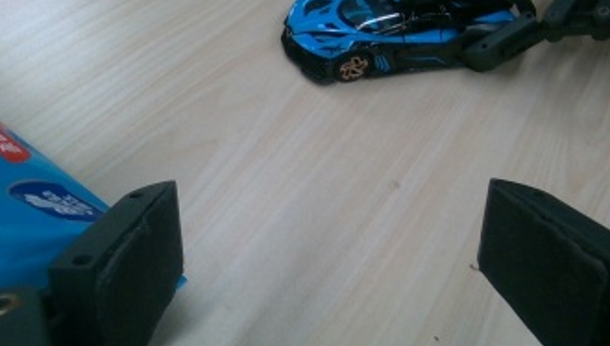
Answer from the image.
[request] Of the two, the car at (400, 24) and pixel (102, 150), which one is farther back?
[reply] The car at (400, 24).
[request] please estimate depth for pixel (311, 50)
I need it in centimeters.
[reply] 23 cm.
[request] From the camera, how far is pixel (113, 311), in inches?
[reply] 3 in.
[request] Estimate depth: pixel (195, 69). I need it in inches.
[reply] 9 in.
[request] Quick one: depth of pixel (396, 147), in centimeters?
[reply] 22 cm.
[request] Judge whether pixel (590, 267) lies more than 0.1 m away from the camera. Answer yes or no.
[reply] No.
